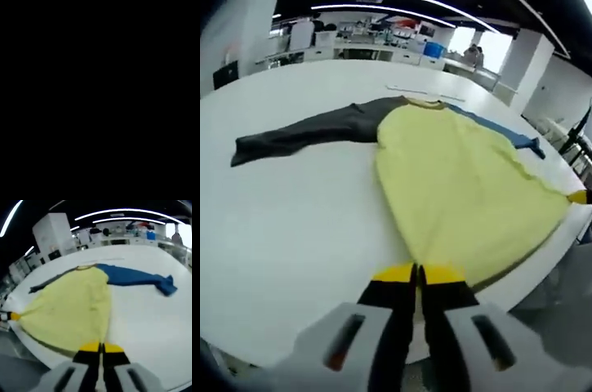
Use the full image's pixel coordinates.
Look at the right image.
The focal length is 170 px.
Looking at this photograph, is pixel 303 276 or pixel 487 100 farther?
pixel 487 100

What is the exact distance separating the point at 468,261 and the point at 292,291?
172mm

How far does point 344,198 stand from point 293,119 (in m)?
0.233

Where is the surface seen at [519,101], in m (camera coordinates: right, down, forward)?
(3.107, -2.469, 3.118)

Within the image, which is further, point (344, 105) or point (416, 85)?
point (416, 85)

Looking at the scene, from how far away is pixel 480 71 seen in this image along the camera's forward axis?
207.0 cm

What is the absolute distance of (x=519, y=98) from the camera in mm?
3032

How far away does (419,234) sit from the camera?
0.544ft

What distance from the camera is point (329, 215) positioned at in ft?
0.582

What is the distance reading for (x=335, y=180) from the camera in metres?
0.208

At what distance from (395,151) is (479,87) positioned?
1.023 m

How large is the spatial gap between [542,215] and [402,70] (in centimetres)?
85.4

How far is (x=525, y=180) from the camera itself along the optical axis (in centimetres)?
27.4

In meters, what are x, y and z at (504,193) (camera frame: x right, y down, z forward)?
(0.166, -0.003, 0.229)

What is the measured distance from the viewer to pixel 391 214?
19.1 cm

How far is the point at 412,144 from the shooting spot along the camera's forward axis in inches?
10.68

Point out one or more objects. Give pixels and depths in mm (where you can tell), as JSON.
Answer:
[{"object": "thin pale strip", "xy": [420, 89], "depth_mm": 498}, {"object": "blue sleeve", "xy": [506, 131], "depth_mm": 440}, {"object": "dark grey sleeve", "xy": [302, 135], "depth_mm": 237}, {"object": "long-sleeved garment", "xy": [457, 180], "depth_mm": 226}, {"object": "white table", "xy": [270, 237]}]
